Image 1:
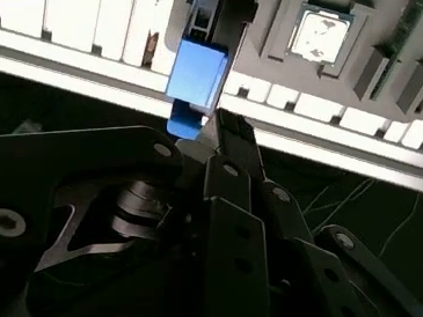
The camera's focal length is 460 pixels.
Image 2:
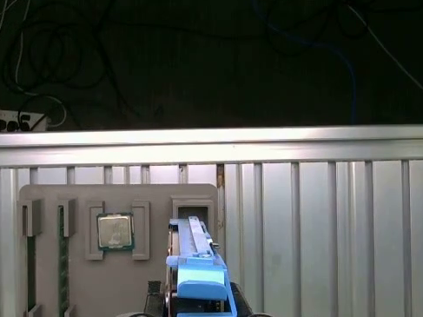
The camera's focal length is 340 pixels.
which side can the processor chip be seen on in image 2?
left
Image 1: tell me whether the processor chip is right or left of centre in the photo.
right
